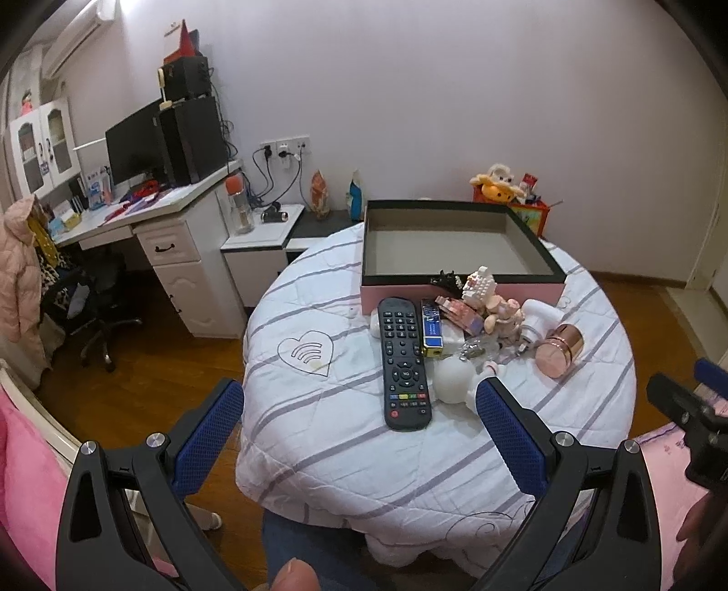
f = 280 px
Determine whether the remote is narrower than 60 mm. Return JSON.
Answer:
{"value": true}
